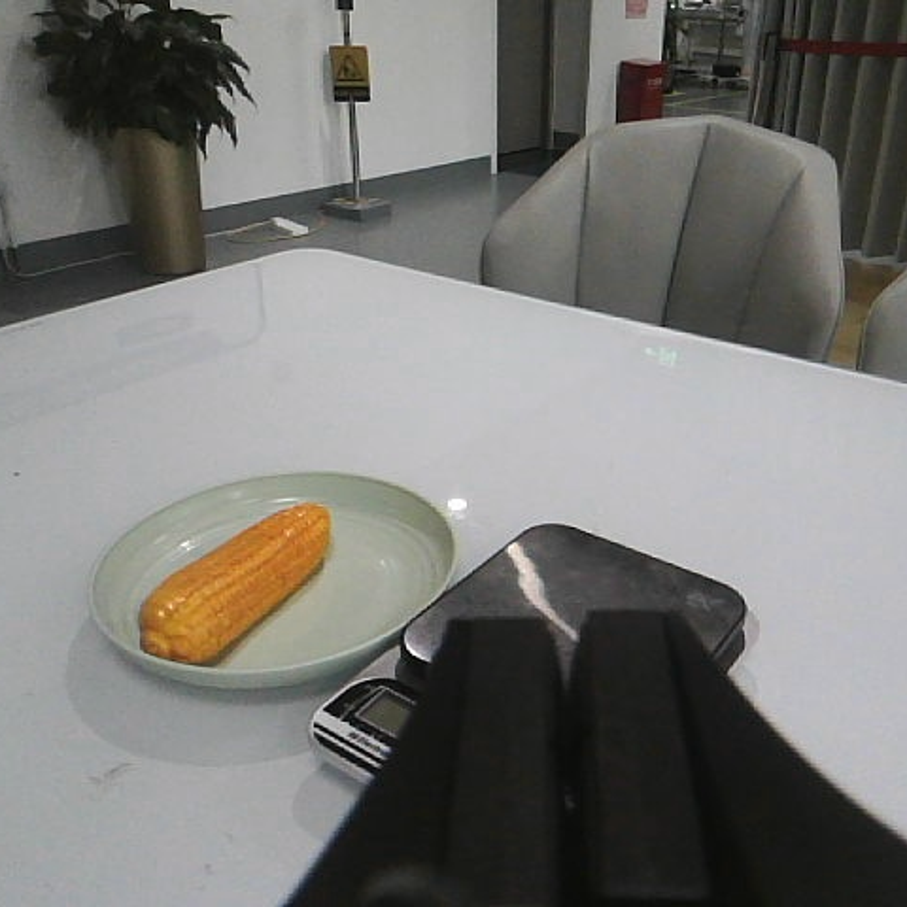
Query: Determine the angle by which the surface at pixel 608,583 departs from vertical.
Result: 90 degrees.
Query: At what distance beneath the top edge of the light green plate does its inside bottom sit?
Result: 22 millimeters.
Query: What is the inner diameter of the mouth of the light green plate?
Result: 191 millimeters.
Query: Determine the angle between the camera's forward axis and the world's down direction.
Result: 63 degrees.
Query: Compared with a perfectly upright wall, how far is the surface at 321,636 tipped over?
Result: 88 degrees.
